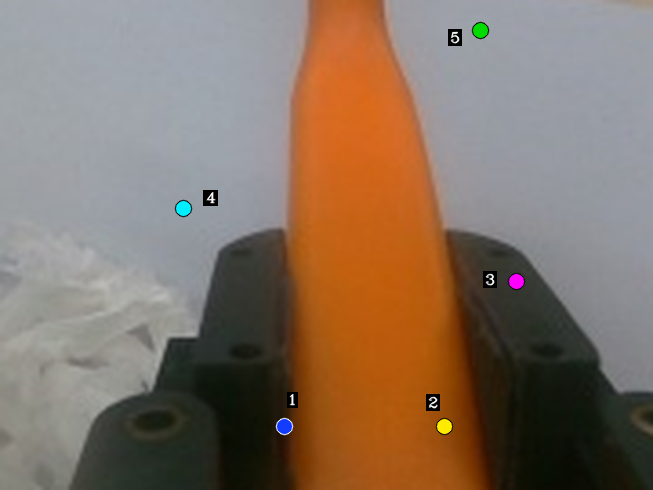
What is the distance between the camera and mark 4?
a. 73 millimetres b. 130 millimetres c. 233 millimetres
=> c
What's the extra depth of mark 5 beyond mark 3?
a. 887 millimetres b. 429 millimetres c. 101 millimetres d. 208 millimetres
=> d
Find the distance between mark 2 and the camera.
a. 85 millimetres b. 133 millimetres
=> a
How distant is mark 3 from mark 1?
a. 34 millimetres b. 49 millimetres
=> a
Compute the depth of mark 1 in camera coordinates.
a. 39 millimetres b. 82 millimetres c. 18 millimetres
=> b
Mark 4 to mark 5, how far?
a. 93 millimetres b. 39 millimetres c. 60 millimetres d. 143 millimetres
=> d
